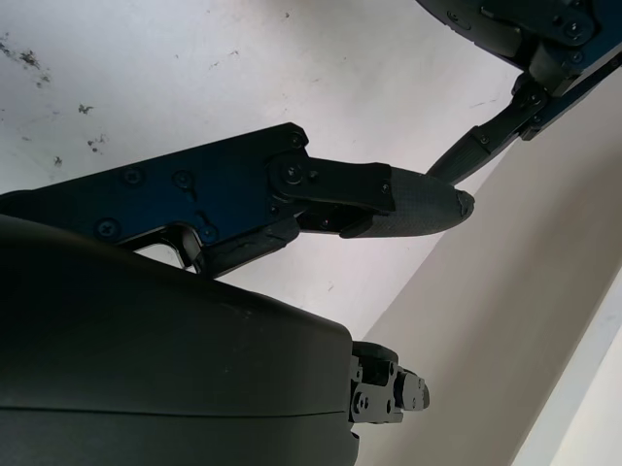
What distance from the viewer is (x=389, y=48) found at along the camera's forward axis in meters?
0.357

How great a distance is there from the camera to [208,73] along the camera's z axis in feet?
0.777

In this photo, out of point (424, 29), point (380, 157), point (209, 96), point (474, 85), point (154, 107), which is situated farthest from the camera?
point (474, 85)

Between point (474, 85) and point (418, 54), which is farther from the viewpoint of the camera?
point (474, 85)

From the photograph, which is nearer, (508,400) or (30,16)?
(30,16)

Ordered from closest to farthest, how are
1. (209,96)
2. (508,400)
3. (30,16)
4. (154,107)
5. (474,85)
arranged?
(30,16) < (154,107) < (209,96) < (474,85) < (508,400)

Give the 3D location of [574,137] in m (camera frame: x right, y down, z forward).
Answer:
(0.588, -0.223, 0.871)

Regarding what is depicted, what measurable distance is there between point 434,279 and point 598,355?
28.3 centimetres

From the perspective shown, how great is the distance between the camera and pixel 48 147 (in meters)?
0.191

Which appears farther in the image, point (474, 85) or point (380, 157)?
point (474, 85)

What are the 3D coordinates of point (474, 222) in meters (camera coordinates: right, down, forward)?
(0.315, -0.023, 0.772)

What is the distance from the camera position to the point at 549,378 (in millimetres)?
666

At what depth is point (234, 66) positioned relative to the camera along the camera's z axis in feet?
0.814

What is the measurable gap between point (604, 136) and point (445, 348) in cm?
64.8

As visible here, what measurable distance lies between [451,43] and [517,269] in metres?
0.533

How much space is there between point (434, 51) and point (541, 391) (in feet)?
1.944

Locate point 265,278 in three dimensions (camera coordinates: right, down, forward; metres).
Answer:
(-0.053, 0.044, 0.382)

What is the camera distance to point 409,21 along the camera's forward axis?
361 mm

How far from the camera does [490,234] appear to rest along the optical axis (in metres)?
0.783

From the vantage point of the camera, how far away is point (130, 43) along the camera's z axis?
198 millimetres

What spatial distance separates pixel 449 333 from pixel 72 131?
711 millimetres

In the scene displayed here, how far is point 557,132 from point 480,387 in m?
0.587

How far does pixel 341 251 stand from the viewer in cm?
47.4
